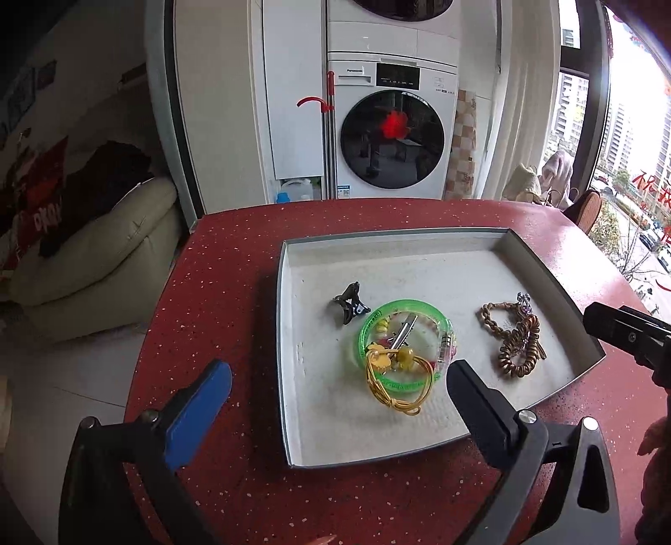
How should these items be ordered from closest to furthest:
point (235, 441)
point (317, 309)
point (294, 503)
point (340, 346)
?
point (294, 503) < point (235, 441) < point (340, 346) < point (317, 309)

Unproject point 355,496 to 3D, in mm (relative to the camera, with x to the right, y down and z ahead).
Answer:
(11, 135, 127)

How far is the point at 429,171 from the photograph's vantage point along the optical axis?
1.150 metres

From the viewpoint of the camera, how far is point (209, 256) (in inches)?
12.19

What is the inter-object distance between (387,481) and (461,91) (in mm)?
1446

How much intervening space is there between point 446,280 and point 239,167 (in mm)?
817

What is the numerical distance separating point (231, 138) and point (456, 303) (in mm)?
847

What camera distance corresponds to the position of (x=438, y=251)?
29.7cm

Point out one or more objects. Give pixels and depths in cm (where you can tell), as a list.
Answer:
- silver clip (402, 331): 19.7 cm
- shallow white tray (419, 252): 29.4 cm
- washer (390, 138): 102.6 cm
- yellow cord (394, 390)
- red speckled table (217, 294): 26.0 cm
- cream sofa (100, 252)

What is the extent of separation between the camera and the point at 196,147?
71.1cm

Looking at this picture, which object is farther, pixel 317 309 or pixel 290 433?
pixel 317 309

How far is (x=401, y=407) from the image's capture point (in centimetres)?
15.0

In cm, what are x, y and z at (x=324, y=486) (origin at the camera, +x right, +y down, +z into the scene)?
(-0.9, 13.0, 13.3)

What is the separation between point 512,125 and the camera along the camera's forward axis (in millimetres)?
814

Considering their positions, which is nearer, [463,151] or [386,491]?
[386,491]

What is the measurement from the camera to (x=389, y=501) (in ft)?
0.403

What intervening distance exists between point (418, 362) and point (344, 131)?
3.585 ft

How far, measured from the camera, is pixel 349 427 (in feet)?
0.529
